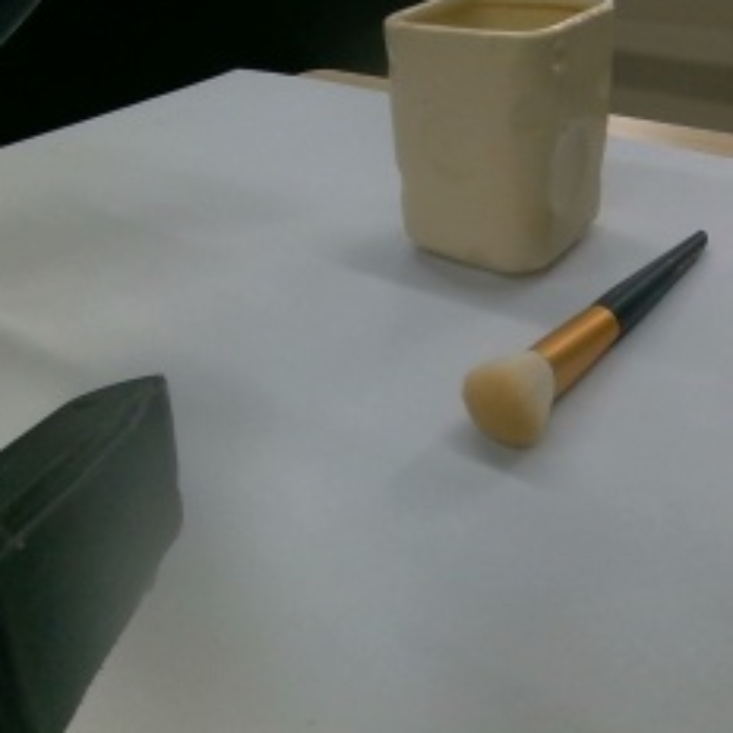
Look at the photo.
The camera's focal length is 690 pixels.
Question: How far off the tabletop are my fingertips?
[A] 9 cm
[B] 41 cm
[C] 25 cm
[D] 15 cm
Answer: [A]

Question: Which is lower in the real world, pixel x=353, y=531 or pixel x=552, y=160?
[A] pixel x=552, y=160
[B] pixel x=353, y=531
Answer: [B]

